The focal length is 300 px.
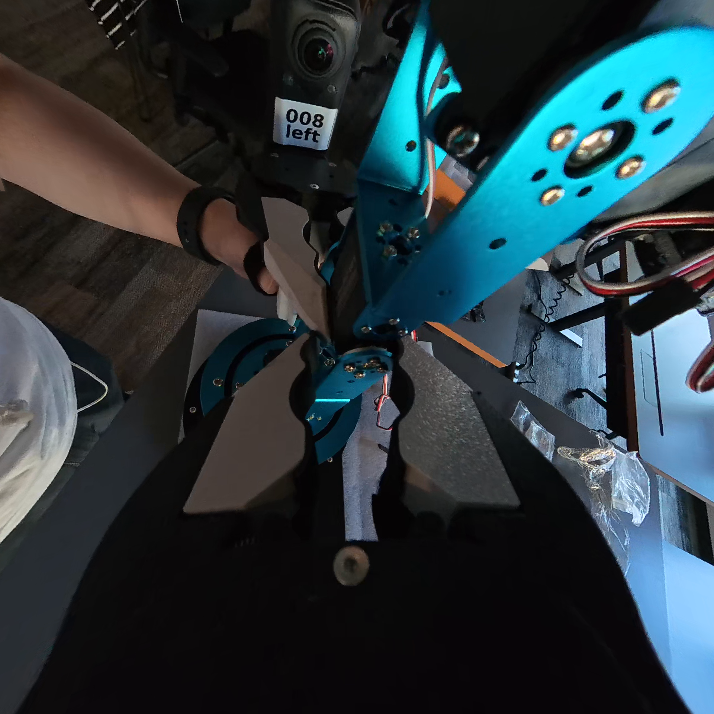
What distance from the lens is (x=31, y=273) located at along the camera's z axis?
1115 mm

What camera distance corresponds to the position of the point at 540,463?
2.82 inches

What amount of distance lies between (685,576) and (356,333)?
1736 millimetres

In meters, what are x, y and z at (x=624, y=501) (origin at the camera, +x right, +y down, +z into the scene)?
(0.403, 0.218, 0.452)

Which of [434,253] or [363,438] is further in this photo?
[363,438]

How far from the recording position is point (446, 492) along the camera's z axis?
0.07 meters

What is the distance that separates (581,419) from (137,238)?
9.259 ft

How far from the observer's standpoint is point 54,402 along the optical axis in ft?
1.02

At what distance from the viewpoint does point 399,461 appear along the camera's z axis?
0.238ft

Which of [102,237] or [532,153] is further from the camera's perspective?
[102,237]

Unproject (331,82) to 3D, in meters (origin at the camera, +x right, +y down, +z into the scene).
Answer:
(-0.015, -0.159, 0.174)

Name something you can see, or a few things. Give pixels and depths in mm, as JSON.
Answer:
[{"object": "white sheet", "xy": [216, 328], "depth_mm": 301}]

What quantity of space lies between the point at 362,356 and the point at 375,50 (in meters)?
3.26

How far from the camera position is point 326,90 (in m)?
0.18

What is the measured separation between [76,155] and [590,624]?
386 millimetres

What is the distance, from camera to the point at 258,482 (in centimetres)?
6.8

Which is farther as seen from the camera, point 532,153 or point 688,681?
point 688,681

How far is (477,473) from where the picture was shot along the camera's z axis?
0.07 meters
